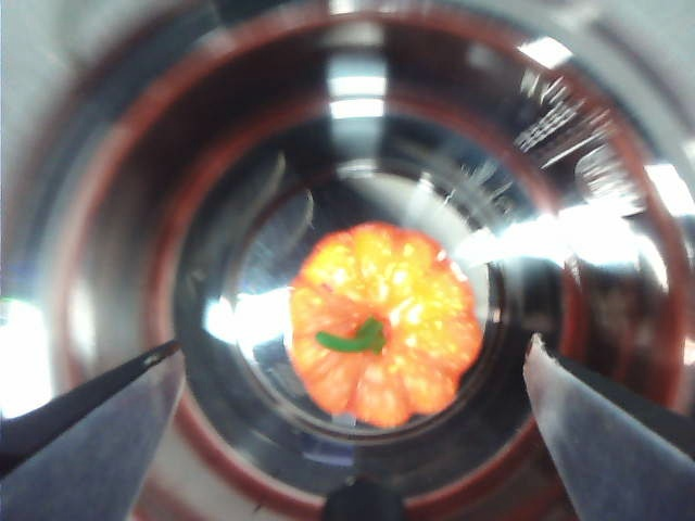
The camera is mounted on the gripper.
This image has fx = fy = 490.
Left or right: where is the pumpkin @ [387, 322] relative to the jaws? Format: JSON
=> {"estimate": "right"}
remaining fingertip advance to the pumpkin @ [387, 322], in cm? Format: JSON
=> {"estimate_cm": 3.8}
